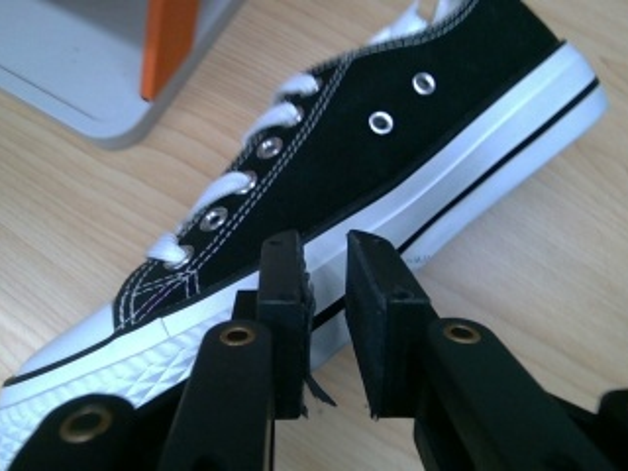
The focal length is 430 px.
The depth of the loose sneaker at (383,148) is 141 mm.
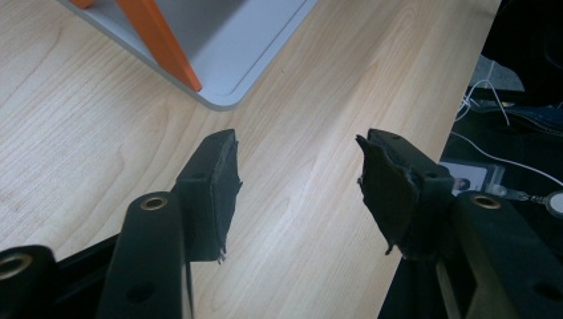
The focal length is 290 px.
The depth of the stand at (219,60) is 258 mm.
